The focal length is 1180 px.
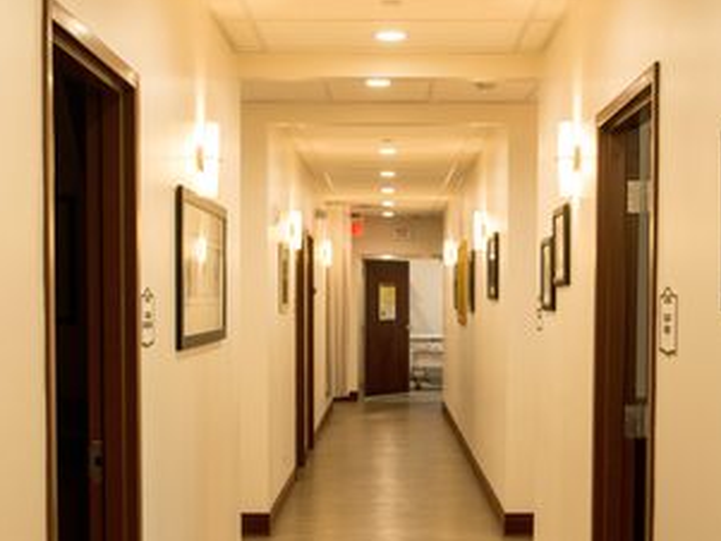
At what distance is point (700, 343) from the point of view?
10.1 feet

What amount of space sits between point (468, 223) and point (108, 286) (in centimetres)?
858

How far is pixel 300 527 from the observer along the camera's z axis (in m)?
7.97

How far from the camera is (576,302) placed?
5.00 meters

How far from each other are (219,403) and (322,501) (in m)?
3.92

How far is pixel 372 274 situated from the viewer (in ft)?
61.7

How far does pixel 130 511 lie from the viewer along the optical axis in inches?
139

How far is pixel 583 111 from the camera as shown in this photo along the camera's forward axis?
492 cm

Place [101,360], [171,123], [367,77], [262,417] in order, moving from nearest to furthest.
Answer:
[101,360]
[171,123]
[367,77]
[262,417]

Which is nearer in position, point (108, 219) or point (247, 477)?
point (108, 219)

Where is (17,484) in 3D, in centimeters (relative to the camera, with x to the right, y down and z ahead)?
(-73, 45, 243)

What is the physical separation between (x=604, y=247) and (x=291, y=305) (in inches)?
210

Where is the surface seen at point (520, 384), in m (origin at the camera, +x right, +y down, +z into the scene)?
(1.04, 0.75, 7.73)

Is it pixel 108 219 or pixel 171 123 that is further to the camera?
pixel 171 123

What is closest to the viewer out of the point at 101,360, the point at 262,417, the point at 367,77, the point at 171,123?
the point at 101,360

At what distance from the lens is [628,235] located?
448 centimetres

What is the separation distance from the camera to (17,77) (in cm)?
247

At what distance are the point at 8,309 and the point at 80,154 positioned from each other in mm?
1347

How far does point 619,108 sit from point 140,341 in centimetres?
183

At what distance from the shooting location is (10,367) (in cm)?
239

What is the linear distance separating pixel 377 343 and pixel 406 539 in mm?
10975

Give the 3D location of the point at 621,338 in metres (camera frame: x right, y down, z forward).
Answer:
(0.97, 0.26, 4.45)

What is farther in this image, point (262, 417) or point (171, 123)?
point (262, 417)
